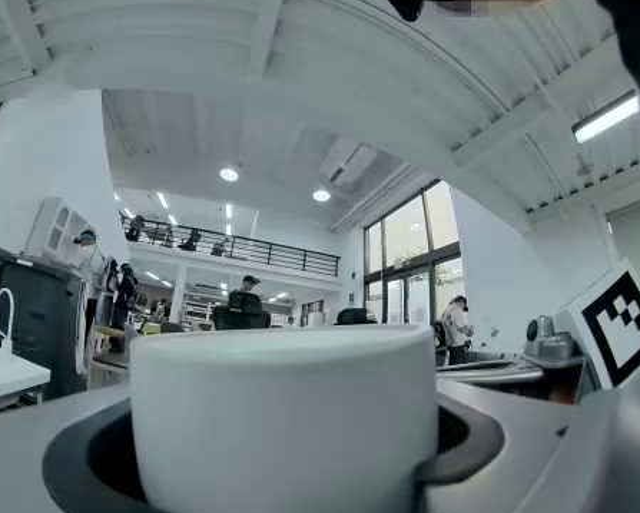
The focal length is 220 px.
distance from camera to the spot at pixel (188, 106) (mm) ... 4310
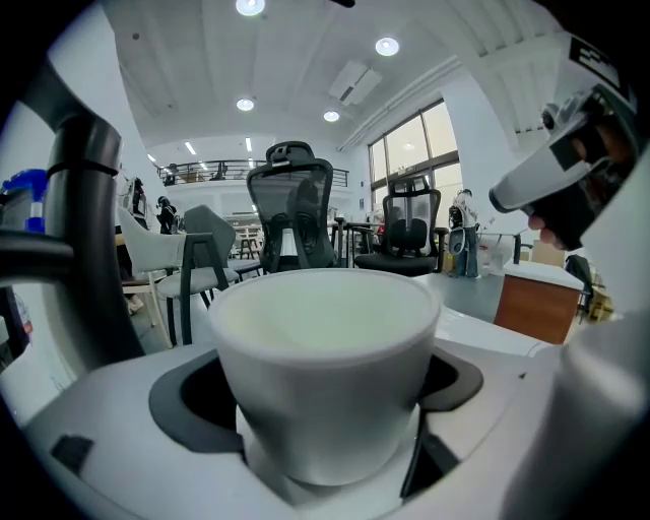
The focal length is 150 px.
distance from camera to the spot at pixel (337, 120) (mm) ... 4512
